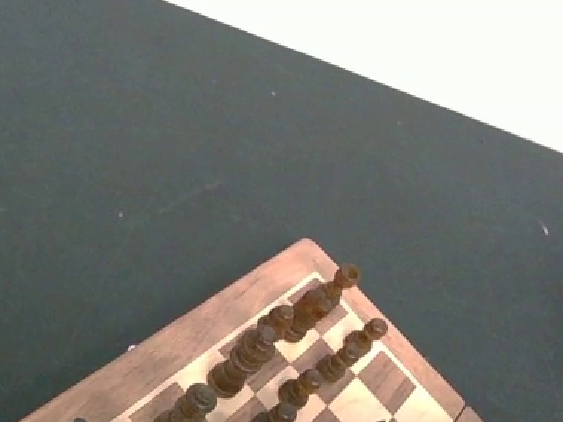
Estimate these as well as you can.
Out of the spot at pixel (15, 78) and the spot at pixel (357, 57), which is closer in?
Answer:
I'd say the spot at pixel (15, 78).
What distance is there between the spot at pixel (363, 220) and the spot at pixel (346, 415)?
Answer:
~0.187 m
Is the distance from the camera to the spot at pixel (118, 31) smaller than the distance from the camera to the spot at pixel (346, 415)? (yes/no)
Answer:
no
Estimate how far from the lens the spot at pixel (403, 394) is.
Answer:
The spot at pixel (403, 394) sits about 0.339 m away.
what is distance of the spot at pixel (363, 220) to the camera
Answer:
0.465 m or so.
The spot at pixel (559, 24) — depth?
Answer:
It's 0.628 m away.
